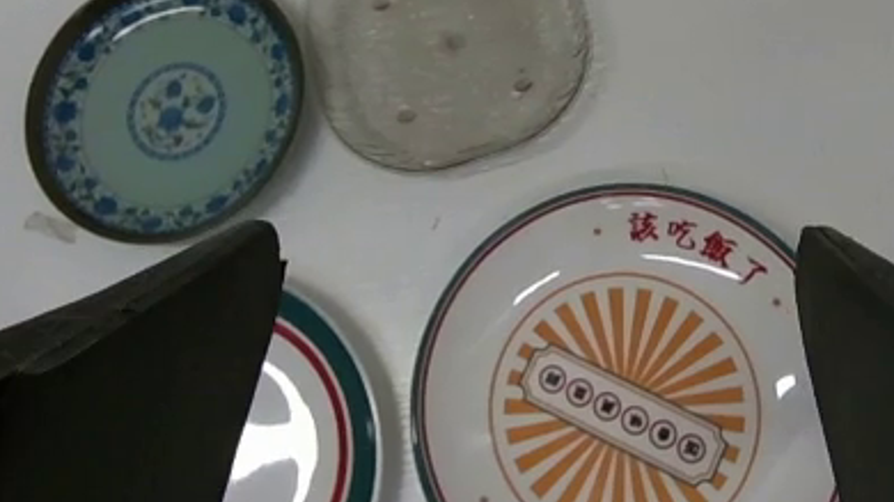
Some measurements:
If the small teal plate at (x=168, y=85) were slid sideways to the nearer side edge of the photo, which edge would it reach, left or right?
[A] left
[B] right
A
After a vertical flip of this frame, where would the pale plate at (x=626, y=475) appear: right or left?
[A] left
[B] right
B
